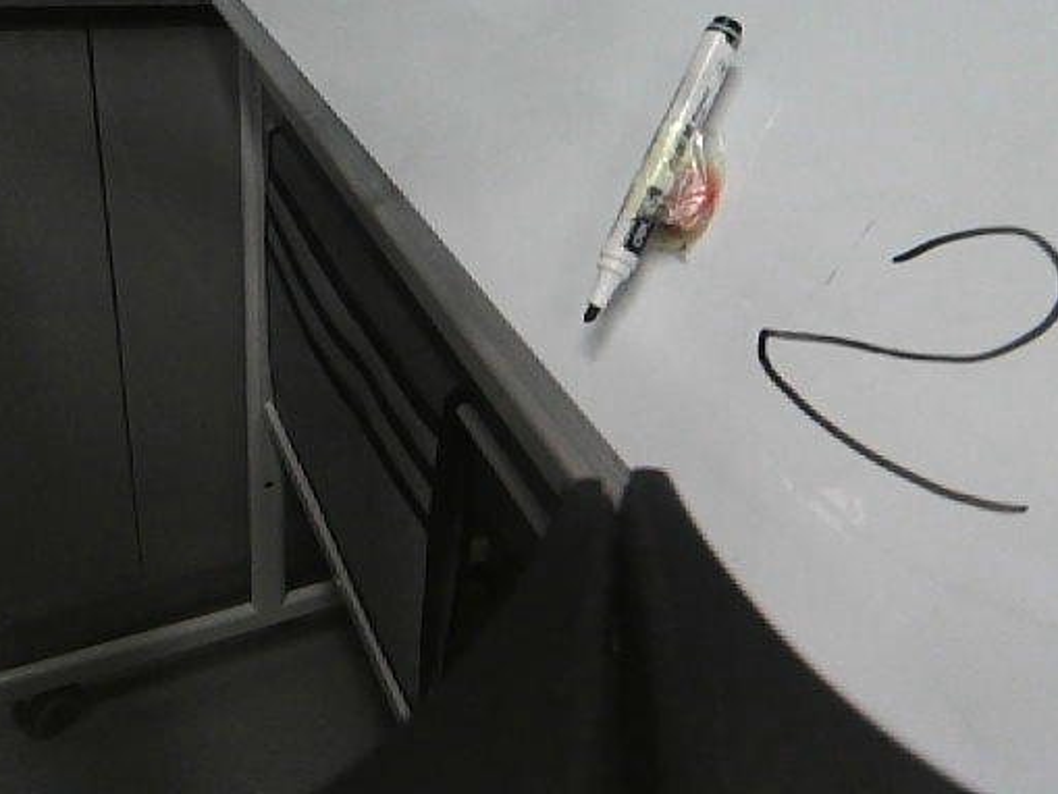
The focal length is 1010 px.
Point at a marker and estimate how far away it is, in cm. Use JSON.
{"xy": [689, 109], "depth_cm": 40.1}
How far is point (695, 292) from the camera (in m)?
0.382
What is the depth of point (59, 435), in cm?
105.1
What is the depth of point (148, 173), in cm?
93.7
